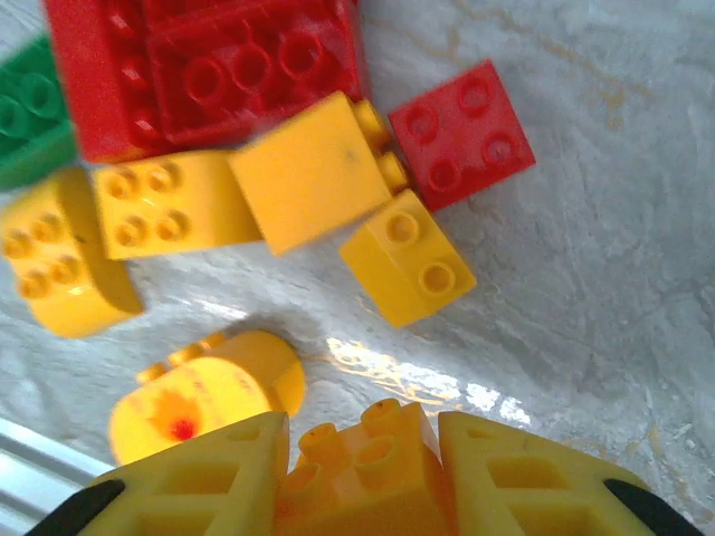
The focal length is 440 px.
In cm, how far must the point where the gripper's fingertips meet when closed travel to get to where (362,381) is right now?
6.5

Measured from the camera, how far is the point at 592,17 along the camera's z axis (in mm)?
126

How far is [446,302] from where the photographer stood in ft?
0.39

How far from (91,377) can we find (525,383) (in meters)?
0.18

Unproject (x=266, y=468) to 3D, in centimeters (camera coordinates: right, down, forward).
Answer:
(-1.6, 3.3, 7.3)

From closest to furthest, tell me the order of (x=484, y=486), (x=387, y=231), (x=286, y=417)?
(x=484, y=486)
(x=286, y=417)
(x=387, y=231)

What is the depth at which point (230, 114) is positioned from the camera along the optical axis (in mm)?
137

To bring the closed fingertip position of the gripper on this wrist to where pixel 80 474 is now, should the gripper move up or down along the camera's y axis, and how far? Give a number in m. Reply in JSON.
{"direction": "down", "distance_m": 0.059}

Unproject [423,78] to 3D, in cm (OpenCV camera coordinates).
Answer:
(2.1, -6.1, 13.9)

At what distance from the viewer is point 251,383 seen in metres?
0.13

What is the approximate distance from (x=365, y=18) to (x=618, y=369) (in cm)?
13.9

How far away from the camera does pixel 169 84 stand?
0.14 m

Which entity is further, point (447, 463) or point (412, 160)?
point (412, 160)

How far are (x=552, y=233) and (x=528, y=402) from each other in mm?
57

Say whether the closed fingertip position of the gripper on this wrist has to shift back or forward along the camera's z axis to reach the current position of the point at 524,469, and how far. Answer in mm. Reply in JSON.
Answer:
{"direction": "back", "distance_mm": 22}

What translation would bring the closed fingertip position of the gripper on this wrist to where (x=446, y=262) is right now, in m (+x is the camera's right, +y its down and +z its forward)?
(0.022, -0.037, 0.023)

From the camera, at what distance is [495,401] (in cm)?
14.8

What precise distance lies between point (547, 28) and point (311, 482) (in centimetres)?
13.8

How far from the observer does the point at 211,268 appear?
0.544ft

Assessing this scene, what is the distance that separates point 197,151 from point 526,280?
119mm

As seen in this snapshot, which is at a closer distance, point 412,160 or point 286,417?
point 286,417

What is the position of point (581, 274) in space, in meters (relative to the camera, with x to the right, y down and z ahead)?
(0.070, 0.002, 0.136)

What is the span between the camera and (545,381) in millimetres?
143

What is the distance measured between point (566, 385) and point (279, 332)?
10.1 centimetres

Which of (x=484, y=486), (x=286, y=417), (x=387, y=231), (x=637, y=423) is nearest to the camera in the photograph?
(x=484, y=486)

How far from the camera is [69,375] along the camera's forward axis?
18.9cm

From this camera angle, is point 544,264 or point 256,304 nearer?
point 544,264
